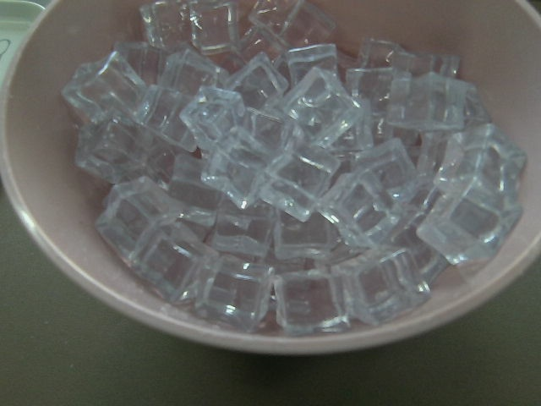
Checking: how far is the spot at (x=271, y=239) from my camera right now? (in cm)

Roughly 17.0cm from the viewpoint.

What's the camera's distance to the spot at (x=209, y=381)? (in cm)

Maybe 18.0cm.

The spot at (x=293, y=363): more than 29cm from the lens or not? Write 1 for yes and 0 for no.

0

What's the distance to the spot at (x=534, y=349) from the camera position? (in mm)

Around 186mm.

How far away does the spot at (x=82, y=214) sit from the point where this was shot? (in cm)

15.0cm, roughly.

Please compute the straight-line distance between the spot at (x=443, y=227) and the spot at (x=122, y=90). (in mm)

I'd say 147mm.

